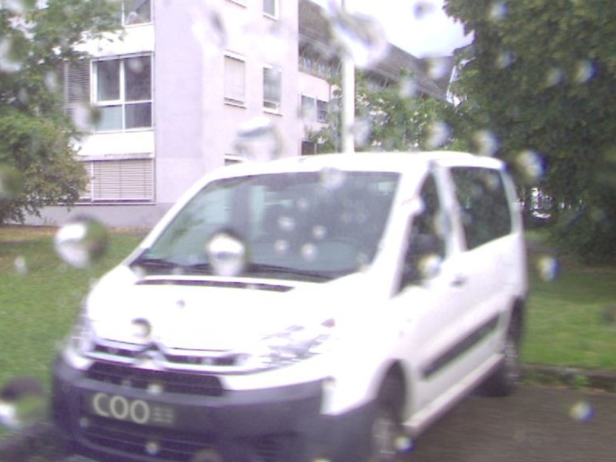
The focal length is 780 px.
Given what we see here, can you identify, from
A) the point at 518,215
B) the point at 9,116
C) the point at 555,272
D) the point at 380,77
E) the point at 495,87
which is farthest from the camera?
the point at 380,77

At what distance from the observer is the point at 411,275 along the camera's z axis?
4.53 meters

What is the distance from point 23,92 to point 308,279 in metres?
8.59

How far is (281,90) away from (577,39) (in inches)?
565

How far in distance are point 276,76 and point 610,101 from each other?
45.3 feet

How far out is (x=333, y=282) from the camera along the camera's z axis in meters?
4.19

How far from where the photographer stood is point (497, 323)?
6067 millimetres

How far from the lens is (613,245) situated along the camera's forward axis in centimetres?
2055

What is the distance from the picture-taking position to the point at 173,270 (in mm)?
4408

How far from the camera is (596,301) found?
12.9 metres

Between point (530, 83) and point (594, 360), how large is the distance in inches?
475

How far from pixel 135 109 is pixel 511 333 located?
20214 millimetres

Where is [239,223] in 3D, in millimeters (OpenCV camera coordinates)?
(-548, -53, 6068)

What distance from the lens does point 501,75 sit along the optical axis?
2136 cm

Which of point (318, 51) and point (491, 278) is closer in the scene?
point (491, 278)

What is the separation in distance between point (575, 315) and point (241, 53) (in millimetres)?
15731

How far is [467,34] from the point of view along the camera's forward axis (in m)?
20.1

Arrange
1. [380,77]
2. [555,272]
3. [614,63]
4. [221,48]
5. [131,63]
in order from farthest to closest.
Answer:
[380,77], [131,63], [221,48], [555,272], [614,63]

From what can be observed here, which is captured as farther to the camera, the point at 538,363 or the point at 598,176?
the point at 598,176

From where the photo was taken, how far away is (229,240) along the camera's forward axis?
5874mm

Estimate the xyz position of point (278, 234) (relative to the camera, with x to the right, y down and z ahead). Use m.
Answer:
(-0.25, 0.03, 6.10)

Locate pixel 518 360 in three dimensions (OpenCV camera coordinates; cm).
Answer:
(169, 103, 703)

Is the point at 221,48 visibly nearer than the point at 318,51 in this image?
Yes
